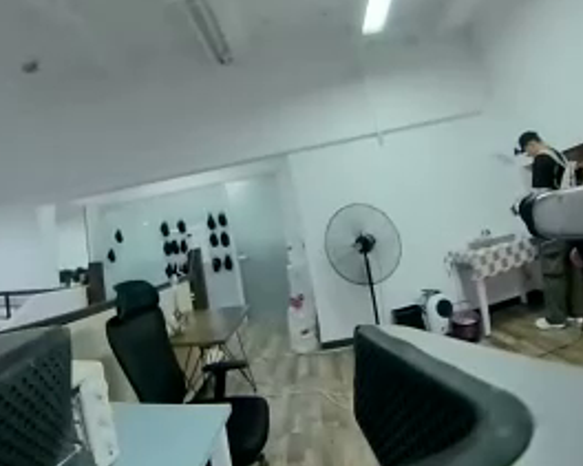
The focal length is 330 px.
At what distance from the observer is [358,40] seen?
3516mm

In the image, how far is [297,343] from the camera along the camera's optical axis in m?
3.72

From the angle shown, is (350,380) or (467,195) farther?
(467,195)

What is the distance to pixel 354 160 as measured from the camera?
3611mm

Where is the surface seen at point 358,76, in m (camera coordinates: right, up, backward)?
(0.828, 1.758, -3.603)

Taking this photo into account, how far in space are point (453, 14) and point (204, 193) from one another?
4461 mm

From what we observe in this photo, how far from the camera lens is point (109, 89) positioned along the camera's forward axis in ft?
11.58

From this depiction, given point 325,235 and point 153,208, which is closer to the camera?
point 325,235

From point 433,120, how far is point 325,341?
266.1 cm

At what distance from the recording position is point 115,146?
11.669 feet

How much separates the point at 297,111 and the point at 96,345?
304.6 centimetres

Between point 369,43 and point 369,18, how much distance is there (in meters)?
1.14

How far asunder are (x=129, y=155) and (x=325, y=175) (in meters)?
2.31

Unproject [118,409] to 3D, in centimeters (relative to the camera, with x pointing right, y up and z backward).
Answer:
(-56.6, -64.2, -102.7)

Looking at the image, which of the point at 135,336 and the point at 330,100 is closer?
the point at 135,336

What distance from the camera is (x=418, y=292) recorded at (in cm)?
357.1

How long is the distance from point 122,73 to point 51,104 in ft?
3.76

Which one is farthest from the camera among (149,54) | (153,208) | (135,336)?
(153,208)

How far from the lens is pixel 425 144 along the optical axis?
3599 mm

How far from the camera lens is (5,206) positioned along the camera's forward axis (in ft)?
11.92

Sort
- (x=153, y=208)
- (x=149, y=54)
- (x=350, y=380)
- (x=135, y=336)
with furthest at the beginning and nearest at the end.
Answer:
(x=153, y=208) → (x=149, y=54) → (x=350, y=380) → (x=135, y=336)

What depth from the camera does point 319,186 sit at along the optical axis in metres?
3.61

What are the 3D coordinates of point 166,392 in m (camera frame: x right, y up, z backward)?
(-0.569, -0.795, -1.516)
